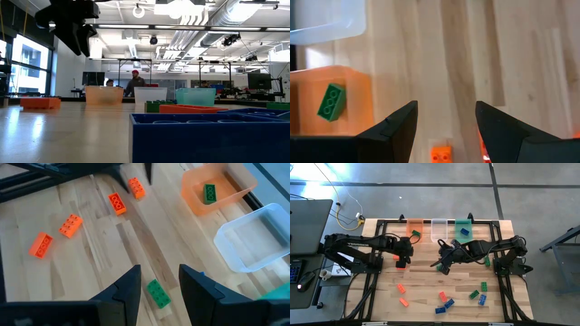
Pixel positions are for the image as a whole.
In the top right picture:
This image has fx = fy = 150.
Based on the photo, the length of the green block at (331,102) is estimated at 3 in.
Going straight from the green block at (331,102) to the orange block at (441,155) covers 8 in.
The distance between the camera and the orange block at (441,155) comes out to 9 in.
